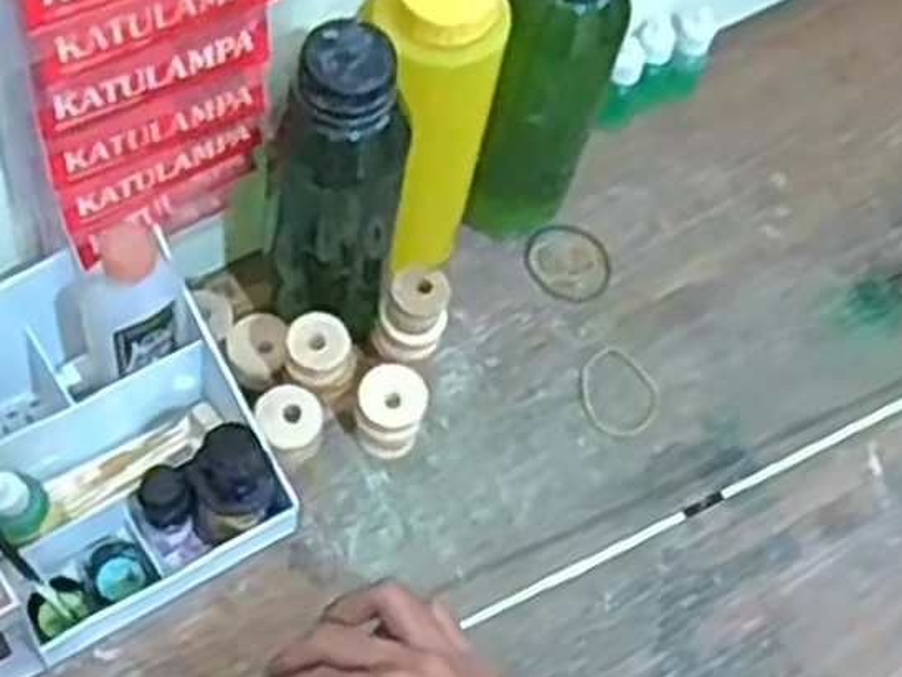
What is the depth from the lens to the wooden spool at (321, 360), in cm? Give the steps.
Edges: (321, 311), (321, 397)
Physical size across the view ~ 4.2 cm
Size in pixels = 397 - 311 = 86 px
Focal length ~ 1320 px
Distance = focal length * physical size / size in pixels = 1320 * 4.2 / 86 = 64.5 cm
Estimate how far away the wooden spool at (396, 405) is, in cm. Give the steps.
Edges: (391, 362), (391, 460)
Physical size across the view ~ 4.9 cm
Size in pixels = 460 - 362 = 98 px
Distance = focal length * physical size / size in pixels = 1320 * 4.9 / 98 = 66.0 cm
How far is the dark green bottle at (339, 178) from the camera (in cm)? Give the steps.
Edges: (355, 17), (301, 316)
Physical size across the view ~ 14.4 cm
Size in pixels = sqrt((355 - 301)**2 + (316 - 17)**2) = 304 px
Distance = focal length * physical size / size in pixels = 1320 * 14.4 / 304 = 62.5 cm
